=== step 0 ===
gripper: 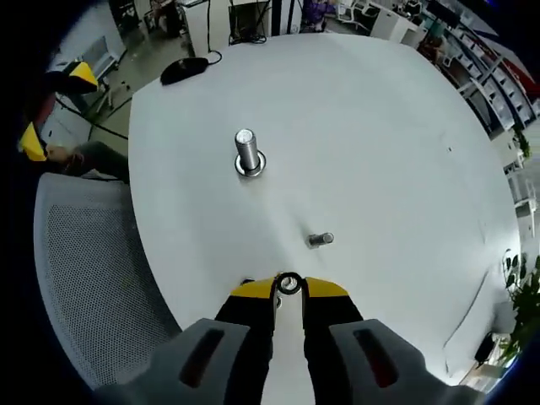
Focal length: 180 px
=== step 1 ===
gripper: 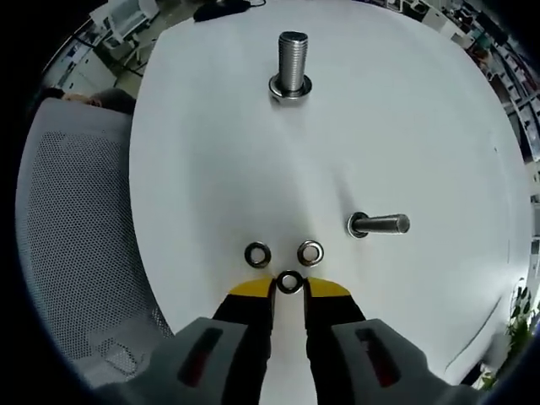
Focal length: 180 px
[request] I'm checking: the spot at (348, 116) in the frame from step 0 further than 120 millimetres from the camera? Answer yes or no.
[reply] yes
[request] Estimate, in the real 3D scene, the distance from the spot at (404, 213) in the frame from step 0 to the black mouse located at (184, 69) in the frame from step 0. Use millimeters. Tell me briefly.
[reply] Roughly 475 millimetres in a straight line.
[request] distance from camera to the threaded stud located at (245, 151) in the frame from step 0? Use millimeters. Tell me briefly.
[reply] 162 millimetres or so.
